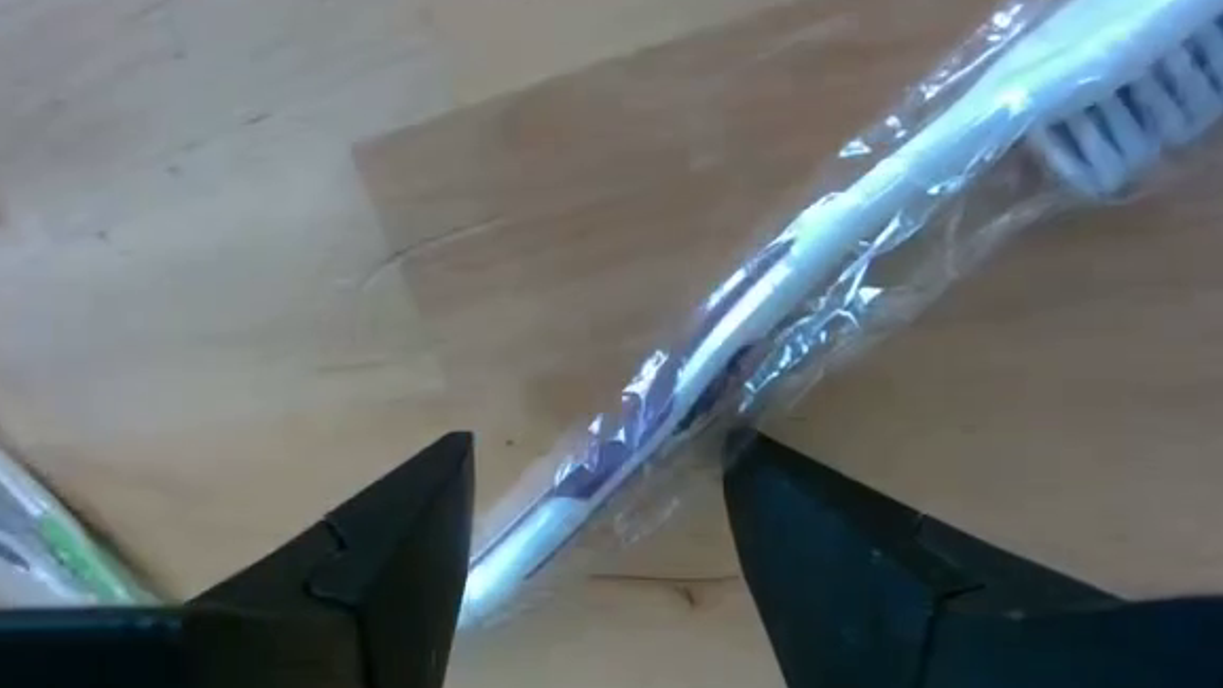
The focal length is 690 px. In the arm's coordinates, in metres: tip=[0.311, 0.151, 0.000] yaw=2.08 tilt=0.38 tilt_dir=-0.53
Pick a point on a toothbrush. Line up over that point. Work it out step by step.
Toothbrush: at (1101, 92)
Where the gripper would land: (621, 455)
Offset right in the picture ~ 0.047 m
Offset up in the picture ~ 0.058 m
Picture right, in the arm's axes = (cos(yaw), sin(yaw)) = (cos(2.08), sin(2.08)) = (-0.487, 0.873)
Picture up, in the arm's axes = (-sin(yaw), cos(yaw)) = (-0.873, -0.487)
Move = offset right * picture right + offset up * picture up = 0.047 * (-0.487, 0.873) + 0.058 * (-0.873, -0.487) = (-0.074, 0.013) m
New position = tip + move = (0.311, 0.151) + (-0.074, 0.013) = (0.237, 0.164) m
Length of the move = sqrt((-0.074)**2 + 0.013**2) = 0.075 m
Lined up to begin with (within 0.02 m)? 0.075 >= 0.02, so no
